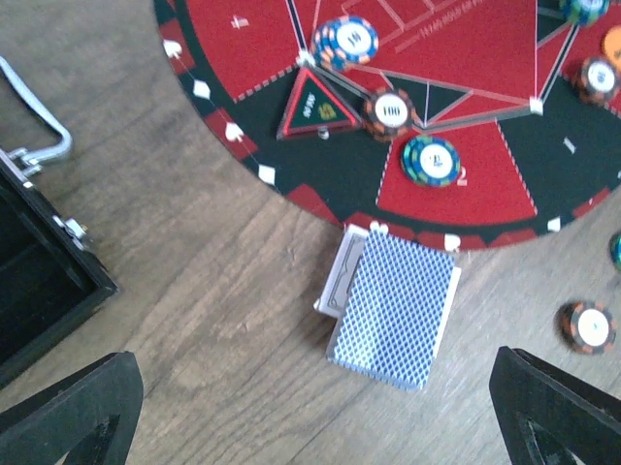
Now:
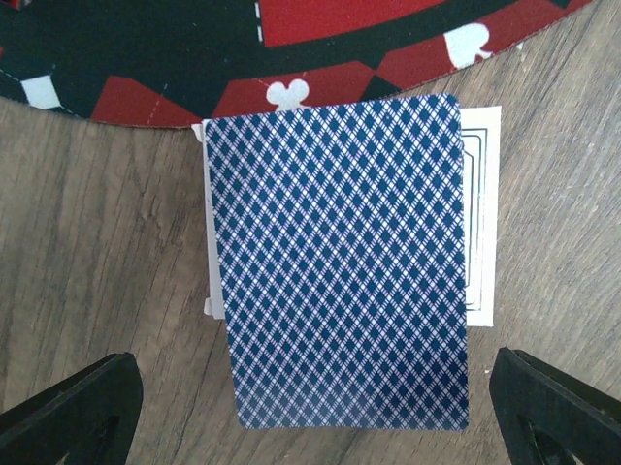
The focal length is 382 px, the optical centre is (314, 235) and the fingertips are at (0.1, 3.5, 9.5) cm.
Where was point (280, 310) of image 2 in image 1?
[367, 318]
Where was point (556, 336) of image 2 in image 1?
[454, 380]
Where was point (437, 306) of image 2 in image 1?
[425, 339]
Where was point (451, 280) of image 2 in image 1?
[433, 331]
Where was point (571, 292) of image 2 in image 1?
[464, 361]
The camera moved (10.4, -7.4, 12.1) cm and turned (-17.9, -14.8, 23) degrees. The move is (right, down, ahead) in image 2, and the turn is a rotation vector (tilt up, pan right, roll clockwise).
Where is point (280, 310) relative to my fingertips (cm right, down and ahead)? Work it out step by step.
Match in image 1: (367, 318)
Lens distortion: small
Without the rotation = (367, 318) rotated by (17.9, 14.8, -23) degrees = (477, 151)
Parallax in x = 477 - 280 = 197 px
Pixels from centre = 477 - 314 = 163 px
Depth = (focal length · move right - pixels from centre · move ahead) / parallax = (382 · 10.4 - 163 · 12.1) / 197 = (3972.8 - 1972.3) / 197 = 2000.5 / 197 = 10.2 cm
Right of the camera = (x - centre x) · depth / focal length = (280 - 314) · 10.2 / 382 = -0.9 cm
Down from the camera = (y - centre y) · depth / focal length = (310 - 235) · 10.2 / 382 = 2.0 cm
From the fingertips = (right, down, depth) - fingertips = (-0.9, 2.0, 10.2) - (0.1, 3.5, 9.5) = (-1.0, -1.5, 0.7) cm
If I closed now, would that point be between the fingertips? maybe
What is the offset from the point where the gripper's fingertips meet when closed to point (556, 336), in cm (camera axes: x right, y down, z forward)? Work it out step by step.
Match in image 1: (454, 380)
Lens distortion: small
Without the rotation = (454, 380) rotated by (17.9, 14.8, -23) degrees = (597, 176)
Parallax in y = 176 - 336 = -160 px
Pixels from centre = 176 - 235 = -59 px
Depth = (focal length · move down - pixels from centre · move ahead) / parallax = (382 · (-7.4) - (-59) · 12.1) / (-160) = (-2826.8 - (-713.9)) / (-160) = -2112.9 / (-160) = 13.2 cm
Right of the camera = (x - centre x) · depth / focal length = (556 - 314) · 13.2 / 382 = 8.4 cm
Down from the camera = (y - centre y) · depth / focal length = (336 - 235) · 13.2 / 382 = 3.5 cm
From the fingertips = (right, down, depth) - fingertips = (8.4, 3.5, 13.2) - (0.1, 3.5, 9.5) = (8.3, 0.0, 3.7) cm
If I closed now, would that point be between the fingertips? no
